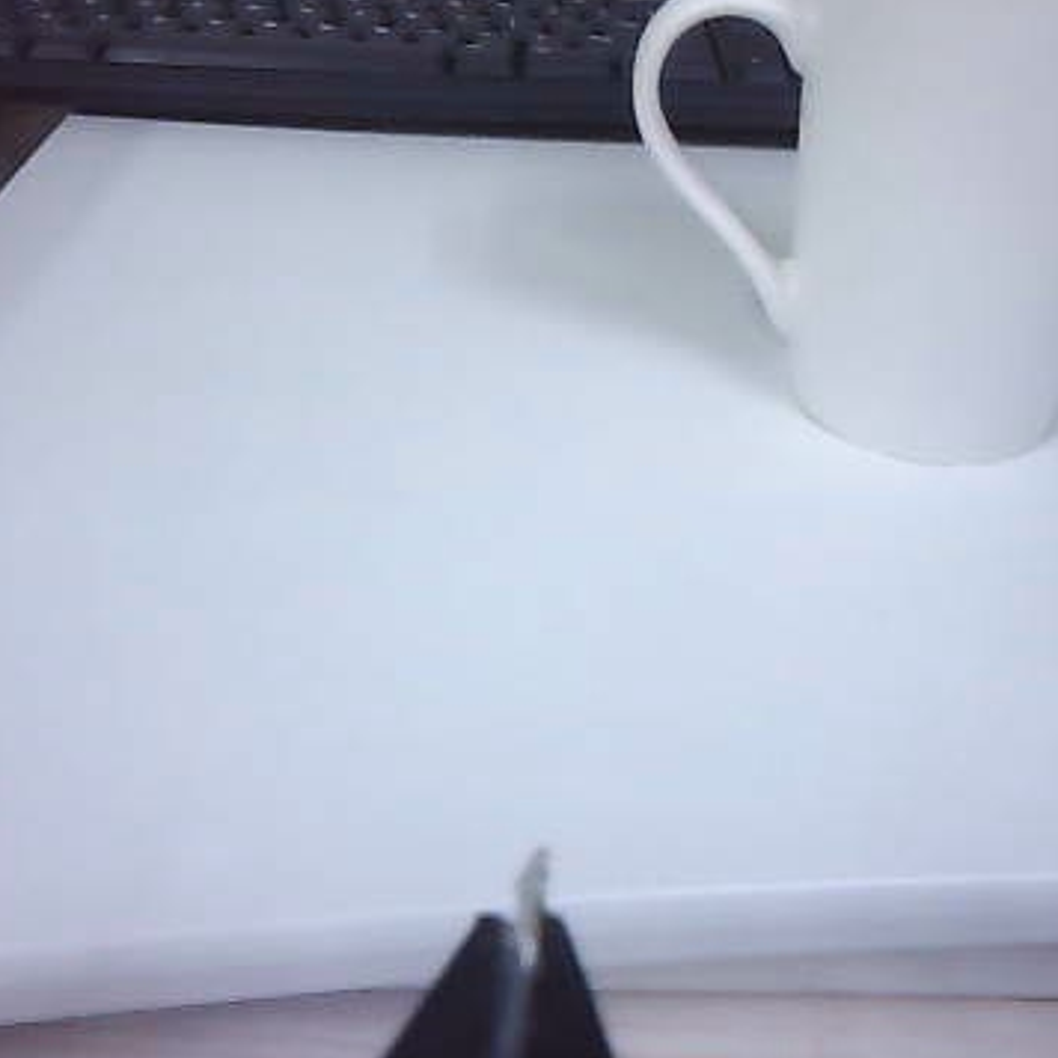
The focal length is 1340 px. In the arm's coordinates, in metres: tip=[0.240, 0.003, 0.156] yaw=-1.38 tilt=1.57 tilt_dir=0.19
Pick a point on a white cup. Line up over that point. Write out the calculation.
White cup: at (991, 153)
Where the gripper would land: below the picture
Error right in the picture ≈ 0.077 m
Error up in the picture ≈ 0.204 m
Picture right, in the arm's axes = (cos(yaw), sin(yaw)) = (cos(-1.38), sin(-1.38)) = (0.190, -0.982)
Picture up, in the arm's axes = (-sin(yaw), cos(yaw)) = (0.982, 0.190)
Move = error right × picture right + error up × picture up = 0.077 × (0.190, -0.982) + 0.204 × (0.982, 0.190) = (0.215, -0.037) m
Target = tip + move = (0.240, 0.003) + (0.215, -0.037) = (0.455, -0.034) m
Length of the move = √(0.215² + (-0.037)²) = 0.218 m
Already lined up (within 0.02 m)? 0.218 ≥ 0.02, so no
